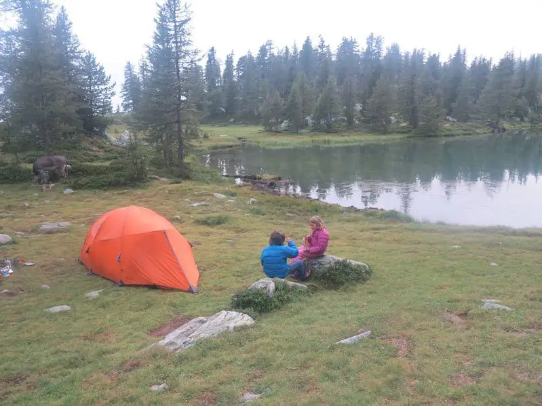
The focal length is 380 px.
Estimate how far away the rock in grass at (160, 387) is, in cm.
562.5
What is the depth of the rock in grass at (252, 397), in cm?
521.9
